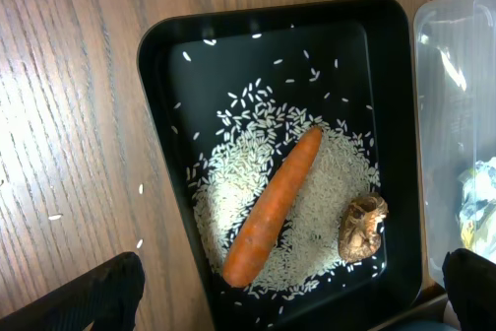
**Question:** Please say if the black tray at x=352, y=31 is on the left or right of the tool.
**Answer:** right

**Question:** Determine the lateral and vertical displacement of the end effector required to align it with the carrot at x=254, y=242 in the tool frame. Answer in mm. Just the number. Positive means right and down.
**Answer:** -29, 89

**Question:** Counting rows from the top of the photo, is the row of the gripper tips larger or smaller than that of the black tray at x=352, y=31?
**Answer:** larger

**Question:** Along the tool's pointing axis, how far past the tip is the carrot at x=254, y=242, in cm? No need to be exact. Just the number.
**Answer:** 11

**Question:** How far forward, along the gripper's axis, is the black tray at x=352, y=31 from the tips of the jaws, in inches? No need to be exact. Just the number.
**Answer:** 8

